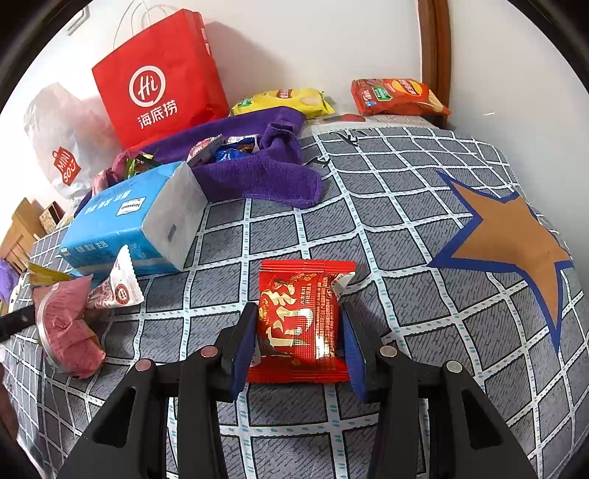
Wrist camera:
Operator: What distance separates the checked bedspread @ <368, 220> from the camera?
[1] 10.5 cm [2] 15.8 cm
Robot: [2] 15.8 cm
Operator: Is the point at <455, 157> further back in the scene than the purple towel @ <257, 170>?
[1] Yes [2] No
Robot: [1] Yes
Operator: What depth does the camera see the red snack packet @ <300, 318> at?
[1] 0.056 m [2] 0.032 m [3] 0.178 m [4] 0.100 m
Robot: [4] 0.100 m
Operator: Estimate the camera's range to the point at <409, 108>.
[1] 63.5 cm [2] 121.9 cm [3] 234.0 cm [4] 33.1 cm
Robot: [4] 33.1 cm
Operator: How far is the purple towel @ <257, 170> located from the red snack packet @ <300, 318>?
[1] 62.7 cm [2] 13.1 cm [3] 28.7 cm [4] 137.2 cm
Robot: [2] 13.1 cm
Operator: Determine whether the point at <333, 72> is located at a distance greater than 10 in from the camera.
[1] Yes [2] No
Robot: [1] Yes
